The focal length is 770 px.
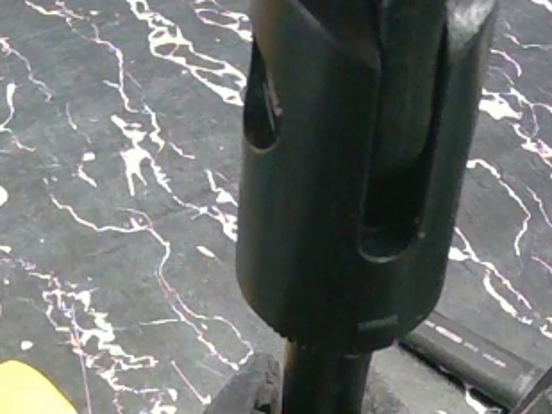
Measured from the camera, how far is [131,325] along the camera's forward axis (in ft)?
1.26

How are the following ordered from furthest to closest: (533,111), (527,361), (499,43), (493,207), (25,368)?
(499,43) > (533,111) > (493,207) > (527,361) > (25,368)

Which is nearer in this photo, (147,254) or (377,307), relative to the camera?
(377,307)

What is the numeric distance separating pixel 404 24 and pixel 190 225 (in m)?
0.36

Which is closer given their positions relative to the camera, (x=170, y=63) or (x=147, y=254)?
(x=147, y=254)

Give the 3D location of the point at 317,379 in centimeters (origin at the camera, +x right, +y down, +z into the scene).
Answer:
(0.6, 2.4, 10.5)

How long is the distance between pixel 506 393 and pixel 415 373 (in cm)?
4.5

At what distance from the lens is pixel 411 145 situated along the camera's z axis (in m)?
0.08

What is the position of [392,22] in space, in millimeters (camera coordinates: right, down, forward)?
(11, -17, 74)

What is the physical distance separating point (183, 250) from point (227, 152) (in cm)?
7.7

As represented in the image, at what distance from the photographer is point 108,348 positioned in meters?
0.38

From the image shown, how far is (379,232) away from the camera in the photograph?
88 millimetres

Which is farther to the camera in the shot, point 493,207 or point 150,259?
point 493,207

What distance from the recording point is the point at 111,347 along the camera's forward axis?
14.84 inches

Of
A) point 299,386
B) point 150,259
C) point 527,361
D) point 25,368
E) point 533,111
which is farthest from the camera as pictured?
point 533,111

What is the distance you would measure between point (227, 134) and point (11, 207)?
0.13 m

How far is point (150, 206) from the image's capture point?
1.429 feet

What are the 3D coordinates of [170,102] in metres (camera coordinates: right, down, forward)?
(-0.064, -0.063, 0.490)

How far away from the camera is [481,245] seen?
1.421 feet

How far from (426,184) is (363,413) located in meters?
0.04

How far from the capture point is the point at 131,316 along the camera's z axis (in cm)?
38.8

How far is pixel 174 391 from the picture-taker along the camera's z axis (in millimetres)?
363

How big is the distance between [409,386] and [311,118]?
31.6 cm
